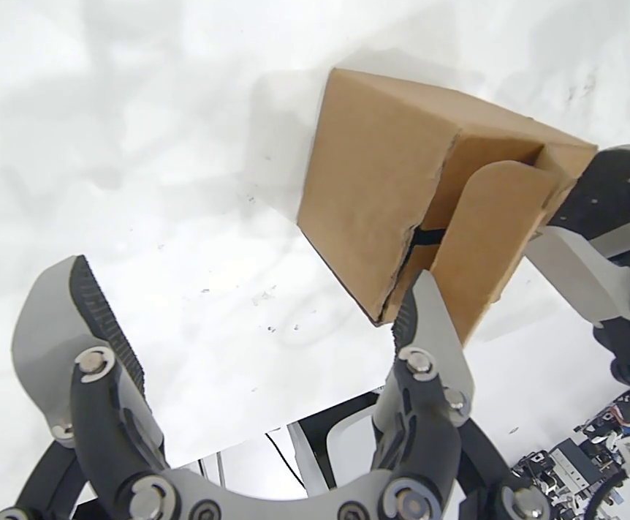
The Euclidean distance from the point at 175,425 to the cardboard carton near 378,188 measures 26cm.
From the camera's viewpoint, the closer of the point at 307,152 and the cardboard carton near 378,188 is the cardboard carton near 378,188.
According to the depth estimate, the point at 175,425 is 28cm from the camera.
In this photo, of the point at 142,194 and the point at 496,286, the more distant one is the point at 142,194.
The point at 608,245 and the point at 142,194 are 23cm apart.
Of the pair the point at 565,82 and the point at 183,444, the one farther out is the point at 183,444.
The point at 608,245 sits 18cm from the camera.
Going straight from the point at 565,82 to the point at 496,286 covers 19cm.
